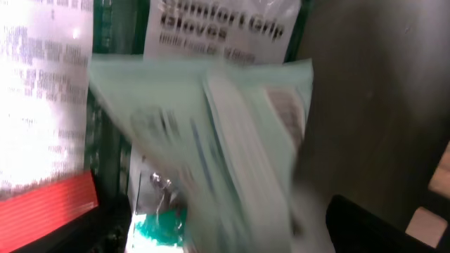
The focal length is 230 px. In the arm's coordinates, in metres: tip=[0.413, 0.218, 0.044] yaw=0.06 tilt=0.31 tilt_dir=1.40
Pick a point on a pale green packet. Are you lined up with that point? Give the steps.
Pale green packet: at (143, 108)
Spot straight below the gripper: (222, 188)
Error right in the image ≈ -0.031 m
Error up in the image ≈ 0.041 m
Image right, in the arm's axes = (cos(yaw), sin(yaw)) = (cos(0.06), sin(0.06)) = (0.998, 0.060)
Image up, in the arm's axes = (-sin(yaw), cos(yaw)) = (-0.060, 0.998)
Move = error right * image right + error up * image up = -0.031 * (0.998, 0.060) + 0.041 * (-0.060, 0.998) = (-0.033, 0.039) m
New position = tip + move = (0.413, 0.218) + (-0.033, 0.039) = (0.380, 0.257) m
Length of the move = sqrt((-0.033)^2 + 0.039^2) = 0.051 m
Lined up (within 0.02 m)? 0.051 >= 0.02, so no
